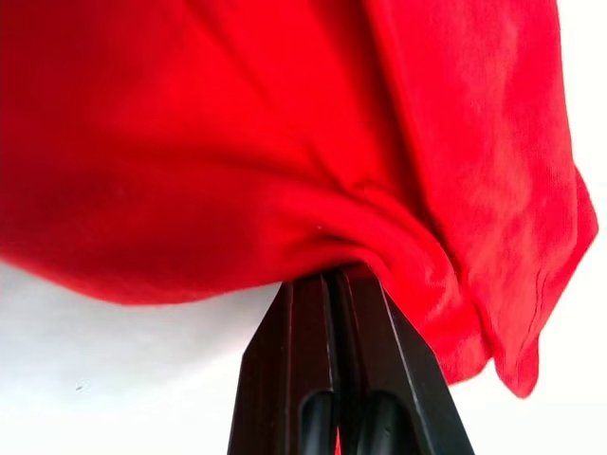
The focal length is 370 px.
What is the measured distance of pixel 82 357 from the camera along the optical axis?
87 millimetres

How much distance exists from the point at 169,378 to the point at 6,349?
37 mm

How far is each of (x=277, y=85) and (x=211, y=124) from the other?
0.01m

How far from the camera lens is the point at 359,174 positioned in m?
0.09

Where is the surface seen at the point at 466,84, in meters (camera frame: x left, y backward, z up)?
(-0.039, -0.089, 0.034)

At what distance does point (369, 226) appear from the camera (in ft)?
0.28

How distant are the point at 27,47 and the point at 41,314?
0.05 metres

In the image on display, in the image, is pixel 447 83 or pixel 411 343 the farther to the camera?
pixel 447 83

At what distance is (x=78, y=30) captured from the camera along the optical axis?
0.07 m

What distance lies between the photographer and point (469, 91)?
9.0 cm

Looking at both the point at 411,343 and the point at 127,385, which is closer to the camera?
the point at 411,343

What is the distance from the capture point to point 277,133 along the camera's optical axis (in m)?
0.07

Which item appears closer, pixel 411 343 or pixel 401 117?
pixel 411 343

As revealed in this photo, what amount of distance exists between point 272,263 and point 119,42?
53mm

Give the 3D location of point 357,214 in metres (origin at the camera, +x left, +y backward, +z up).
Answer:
(-0.012, -0.083, 0.002)

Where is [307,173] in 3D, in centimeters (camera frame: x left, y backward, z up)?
(-0.1, -7.9, 1.1)

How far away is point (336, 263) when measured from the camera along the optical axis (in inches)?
2.99

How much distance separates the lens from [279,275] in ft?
0.25

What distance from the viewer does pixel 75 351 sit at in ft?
0.28

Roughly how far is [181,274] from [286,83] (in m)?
0.04

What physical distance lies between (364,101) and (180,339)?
7.1cm
